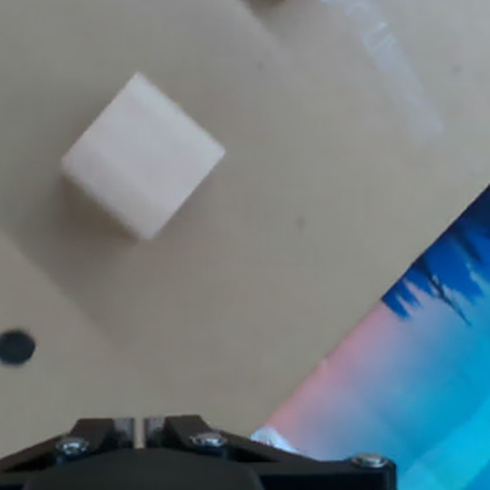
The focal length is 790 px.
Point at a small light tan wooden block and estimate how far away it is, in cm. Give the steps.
Pixel: (142, 159)
Opposite edges: (102, 205), (183, 111)
Span in pixels = √((183 − 102)² + (205 − 111)²) = 124 px
Physical span ≈ 6.2 cm
Depth = focal length × physical span ÷ span in pixels = 790 × 6.2 ÷ 124 = 39.5 cm
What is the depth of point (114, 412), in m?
0.452
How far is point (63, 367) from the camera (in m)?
0.448
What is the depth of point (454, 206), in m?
0.474
